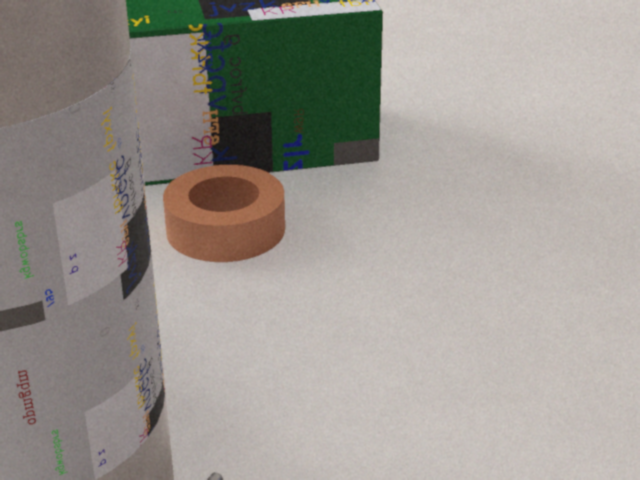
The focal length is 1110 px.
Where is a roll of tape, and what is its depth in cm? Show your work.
Location: (224, 228)
Endpoints: (164, 213), (284, 213)
Apparent size = 284 - 164 = 120 px
True size ~ 5.3 cm
Distance = focal length * true size / apparent size = 1110 * 5.3 / 120 = 49.0 cm
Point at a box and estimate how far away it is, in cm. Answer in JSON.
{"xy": [255, 83], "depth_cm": 52.9}
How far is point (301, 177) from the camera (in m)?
0.553
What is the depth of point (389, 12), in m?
0.743
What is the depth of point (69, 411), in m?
0.303
